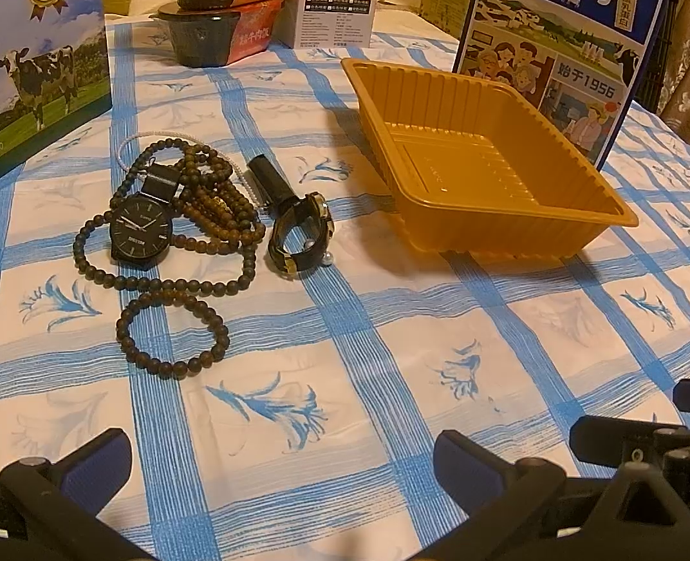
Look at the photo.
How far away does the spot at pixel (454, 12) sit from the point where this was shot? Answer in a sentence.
The camera is separated from the spot at pixel (454, 12) by 924 millimetres.
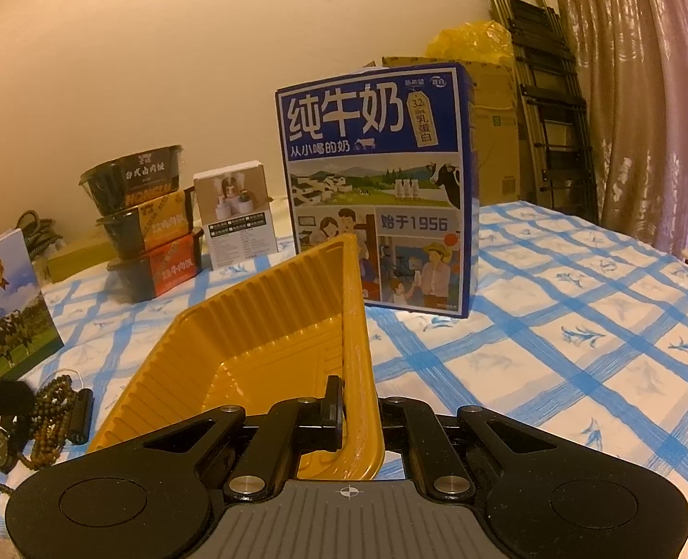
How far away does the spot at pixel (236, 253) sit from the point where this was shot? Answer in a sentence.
The camera is separated from the spot at pixel (236, 253) by 642 millimetres.
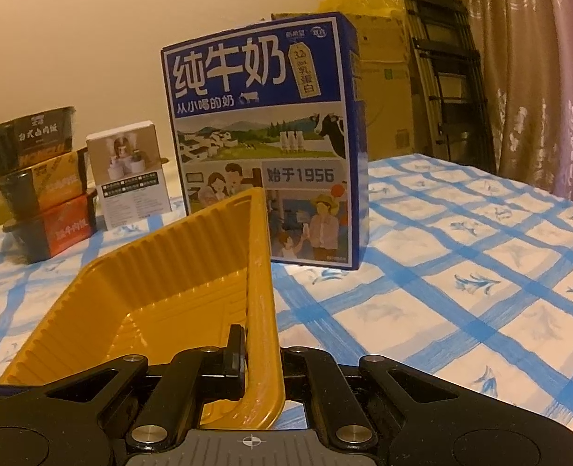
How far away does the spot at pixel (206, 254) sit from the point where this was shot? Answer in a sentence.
The camera is separated from the spot at pixel (206, 254) by 319 millimetres.
